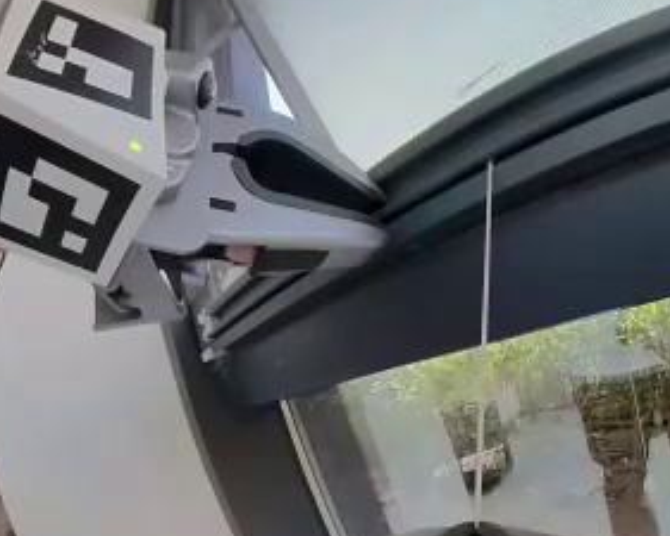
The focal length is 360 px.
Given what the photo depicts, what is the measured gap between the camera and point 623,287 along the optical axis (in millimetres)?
132

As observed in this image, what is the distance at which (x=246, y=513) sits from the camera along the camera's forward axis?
16.98 inches

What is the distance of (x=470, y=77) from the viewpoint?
51.5 centimetres

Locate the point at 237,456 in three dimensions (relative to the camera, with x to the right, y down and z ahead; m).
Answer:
(-0.142, 0.237, 0.458)

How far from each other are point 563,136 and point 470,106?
0.189ft

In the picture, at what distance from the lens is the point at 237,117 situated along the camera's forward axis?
0.653 ft

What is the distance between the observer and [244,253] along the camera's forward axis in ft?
0.565

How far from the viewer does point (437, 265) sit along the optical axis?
0.699ft

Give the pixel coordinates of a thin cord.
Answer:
(487, 270)

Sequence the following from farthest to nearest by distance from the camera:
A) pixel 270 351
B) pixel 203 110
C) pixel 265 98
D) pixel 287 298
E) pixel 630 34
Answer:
1. pixel 265 98
2. pixel 270 351
3. pixel 287 298
4. pixel 203 110
5. pixel 630 34

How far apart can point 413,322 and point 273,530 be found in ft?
1.316

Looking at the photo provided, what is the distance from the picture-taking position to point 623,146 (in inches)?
4.90

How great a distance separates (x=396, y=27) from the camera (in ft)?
1.844

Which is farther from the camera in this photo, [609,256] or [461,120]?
[461,120]

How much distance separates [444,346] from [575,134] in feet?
0.465

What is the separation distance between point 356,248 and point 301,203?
36 mm

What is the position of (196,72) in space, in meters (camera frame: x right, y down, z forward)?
(-0.065, -0.087, 0.166)

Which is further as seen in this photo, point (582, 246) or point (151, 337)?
point (151, 337)
